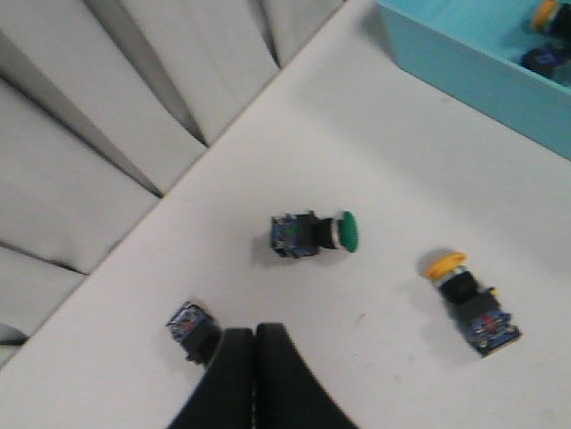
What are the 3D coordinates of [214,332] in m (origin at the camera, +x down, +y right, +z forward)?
(0.107, -0.064, 0.476)

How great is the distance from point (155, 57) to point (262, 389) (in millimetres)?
398

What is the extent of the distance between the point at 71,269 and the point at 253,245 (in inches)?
7.88

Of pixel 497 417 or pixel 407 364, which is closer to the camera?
pixel 497 417

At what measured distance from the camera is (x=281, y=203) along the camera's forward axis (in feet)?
1.749

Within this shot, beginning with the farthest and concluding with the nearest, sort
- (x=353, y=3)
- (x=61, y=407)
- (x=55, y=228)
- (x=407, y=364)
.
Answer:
(x=353, y=3)
(x=61, y=407)
(x=55, y=228)
(x=407, y=364)

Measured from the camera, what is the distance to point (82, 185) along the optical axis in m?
0.464

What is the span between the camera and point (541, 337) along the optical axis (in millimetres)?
420

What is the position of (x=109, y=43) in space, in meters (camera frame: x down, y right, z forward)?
(-0.133, -0.136, 0.394)

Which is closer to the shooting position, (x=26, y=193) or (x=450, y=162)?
(x=26, y=193)

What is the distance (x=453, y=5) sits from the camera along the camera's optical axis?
1.827ft

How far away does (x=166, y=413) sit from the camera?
0.485 m

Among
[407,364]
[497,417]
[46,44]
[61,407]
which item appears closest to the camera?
[46,44]

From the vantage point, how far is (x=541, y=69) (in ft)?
1.557

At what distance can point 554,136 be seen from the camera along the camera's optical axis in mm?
448

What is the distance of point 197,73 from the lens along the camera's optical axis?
18.87 inches

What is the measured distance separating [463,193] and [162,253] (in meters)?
0.306

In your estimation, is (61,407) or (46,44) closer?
(46,44)

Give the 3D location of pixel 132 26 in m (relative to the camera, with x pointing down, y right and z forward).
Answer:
(-0.148, -0.121, 0.401)

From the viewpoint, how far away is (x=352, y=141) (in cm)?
53.7

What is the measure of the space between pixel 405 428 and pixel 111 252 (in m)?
0.344

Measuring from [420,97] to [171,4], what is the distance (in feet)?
0.874

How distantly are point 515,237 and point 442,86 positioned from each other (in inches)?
6.44
